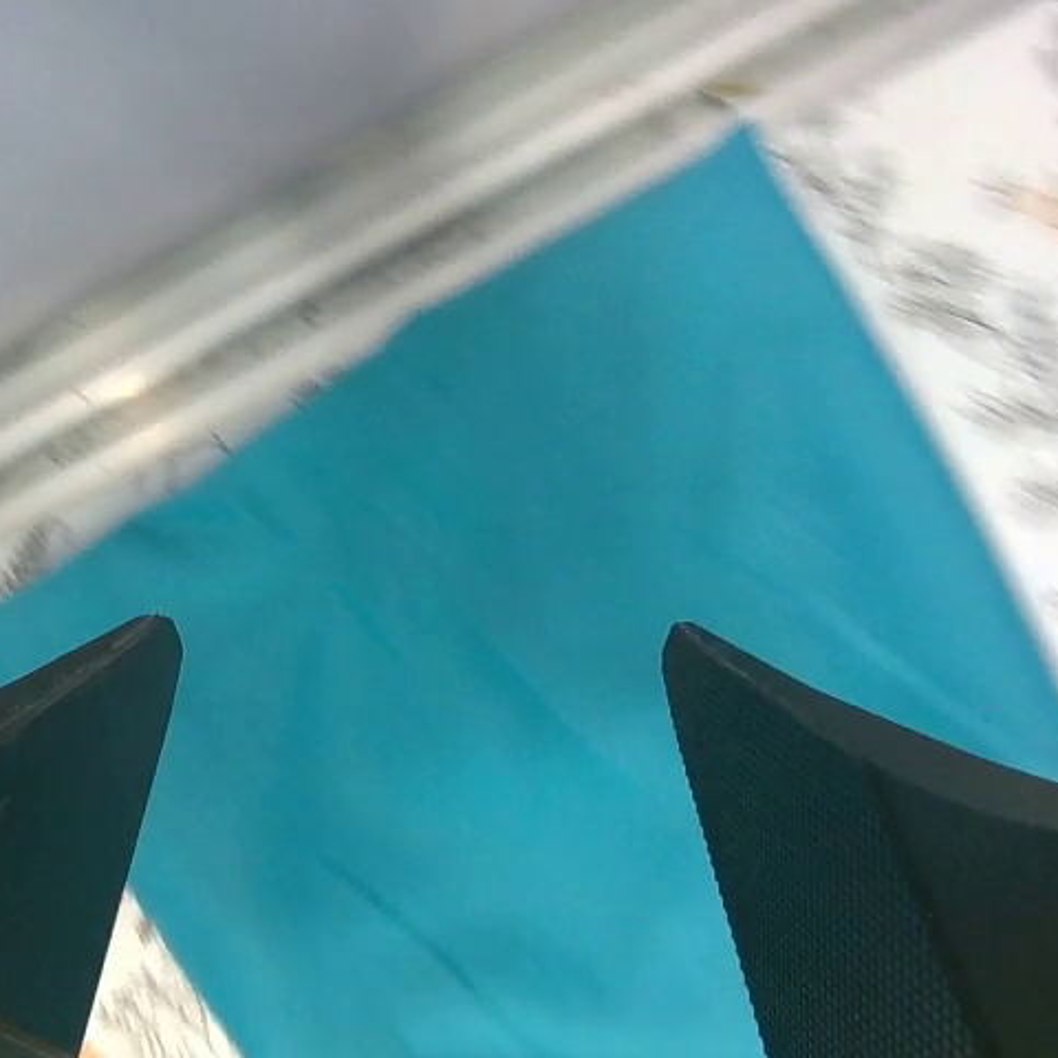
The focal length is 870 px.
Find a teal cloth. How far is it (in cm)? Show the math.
Position in the image: (422, 843)
Endpoints: (176, 955), (938, 457)
Size in pixels = √((938 - 176)² + (955 - 457)²) = 910 px
Actual size ≈ 24.8 cm
Distance from the camera = focal length × actual size / size in pixels = 870 × 24.8 / 910 = 23.7 cm
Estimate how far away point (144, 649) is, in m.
0.14
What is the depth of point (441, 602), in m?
0.23
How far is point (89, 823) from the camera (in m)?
0.11
